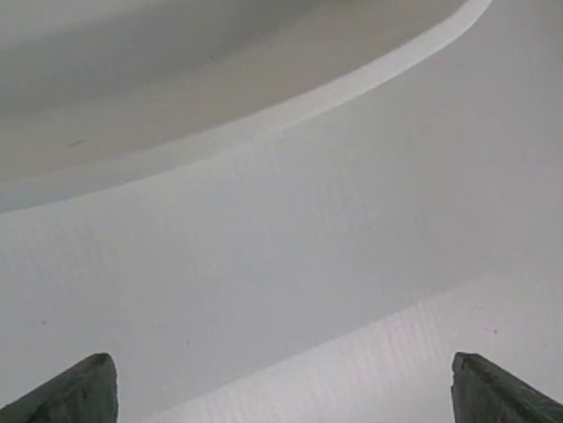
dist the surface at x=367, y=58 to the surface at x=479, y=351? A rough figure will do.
The distance is about 185 mm.

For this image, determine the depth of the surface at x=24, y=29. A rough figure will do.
Its depth is about 256 mm.

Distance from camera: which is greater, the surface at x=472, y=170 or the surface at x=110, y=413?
The surface at x=472, y=170 is deeper.

